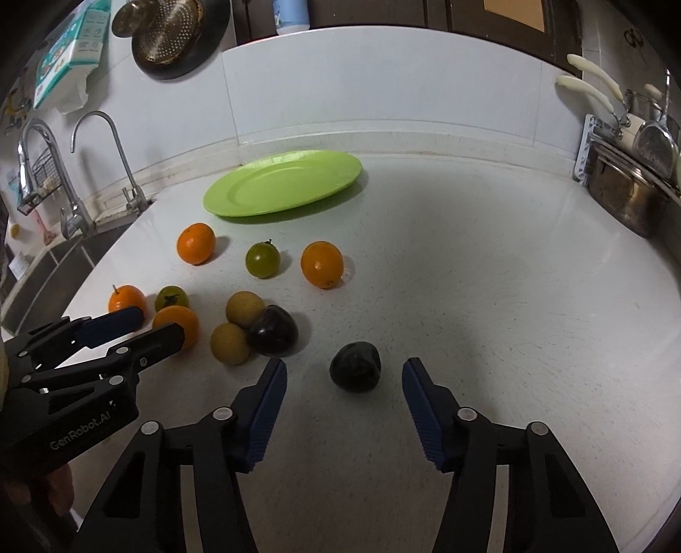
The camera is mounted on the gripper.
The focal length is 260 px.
(1) Measuring horizontal pixel position from the image's left edge, is the yellow-green fruit at (x=228, y=338) nearer to that edge than the dark purple fruit at (x=356, y=365)?
Solution: yes
(2) Imagine a barrier running down the right edge of the frame. Which would be nearer to it sideways, the yellow-green fruit at (x=228, y=338) or the dark purple fruit at (x=356, y=365)?
Solution: the dark purple fruit
